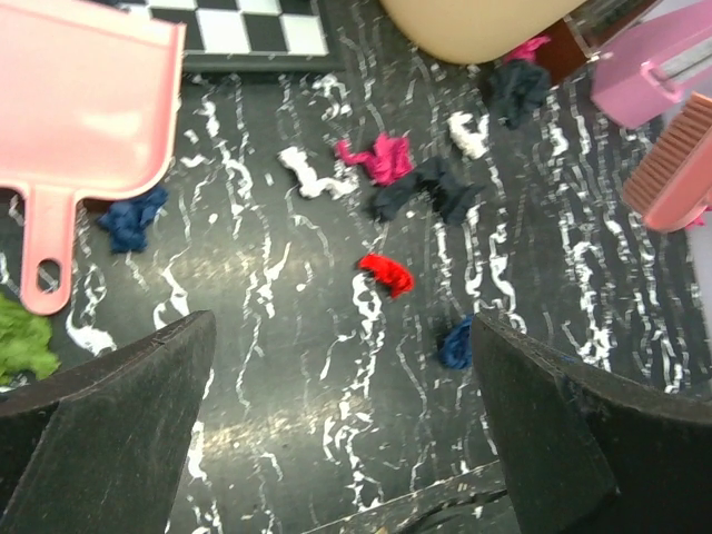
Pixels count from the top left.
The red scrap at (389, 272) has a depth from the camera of 16 inches.
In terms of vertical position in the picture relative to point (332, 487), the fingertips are further up.
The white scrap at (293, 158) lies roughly 10 inches from the fingertips.
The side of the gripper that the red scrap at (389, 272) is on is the right.
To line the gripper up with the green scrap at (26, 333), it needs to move 8 inches to the left.
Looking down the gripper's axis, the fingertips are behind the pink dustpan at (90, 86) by 8 inches.
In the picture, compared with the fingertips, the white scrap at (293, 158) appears higher.
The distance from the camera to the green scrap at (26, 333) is 11 inches.
